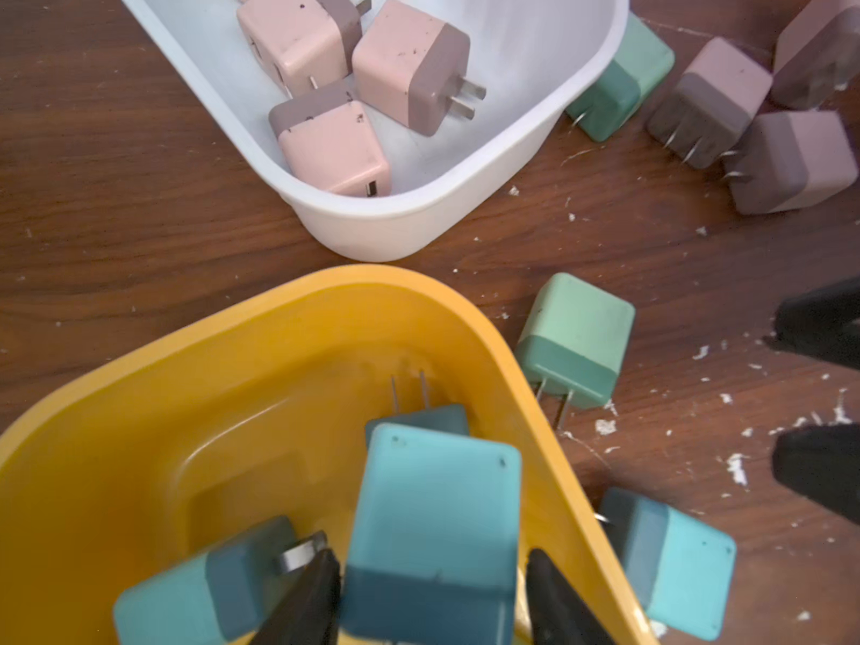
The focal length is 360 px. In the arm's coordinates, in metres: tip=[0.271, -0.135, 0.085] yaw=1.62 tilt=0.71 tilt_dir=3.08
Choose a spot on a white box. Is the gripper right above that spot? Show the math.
White box: pixel (546, 48)
Where the gripper would land: (427, 556)
Gap right in the image ≈ 0.060 m
Gap up in the image ≈ 0.199 m
Image right, in the arm's axes = (cos(yaw), sin(yaw)) = (cos(1.62), sin(1.62)) = (-0.049, 0.999)
Image up, in the arm's axes = (-sin(yaw), cos(yaw)) = (-0.999, -0.049)
Move = gap right × image right + gap up × image up = 0.060 × (-0.049, 0.999) + 0.199 × (-0.999, -0.049) = (-0.202, 0.050) m
Goal = tip + move = (0.271, -0.135) + (-0.202, 0.050) = (0.069, -0.085) m
Length of the move = √((-0.202)² + 0.050²) = 0.208 m
Lined up (within 0.02 m)? 0.208 ≥ 0.02, so no
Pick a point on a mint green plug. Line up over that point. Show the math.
Mint green plug: pixel (607, 104)
Where the gripper would land: (427, 556)
Gap right in the image ≈ 0.095 m
Gap up in the image ≈ 0.184 m
Image right, in the arm's axes = (cos(yaw), sin(yaw)) = (cos(1.62), sin(1.62)) = (-0.049, 0.999)
Image up, in the arm's axes = (-sin(yaw), cos(yaw)) = (-0.999, -0.049)
Move = gap right × image right + gap up × image up = 0.095 × (-0.049, 0.999) + 0.184 × (-0.999, -0.049) = (-0.188, 0.086) m
Goal = tip + move = (0.271, -0.135) + (-0.188, 0.086) = (0.083, -0.049) m
Length of the move = √((-0.188)² + 0.086²) = 0.207 m
Lined up before moving (within 0.02 m)? 0.207 ≥ 0.02, so no
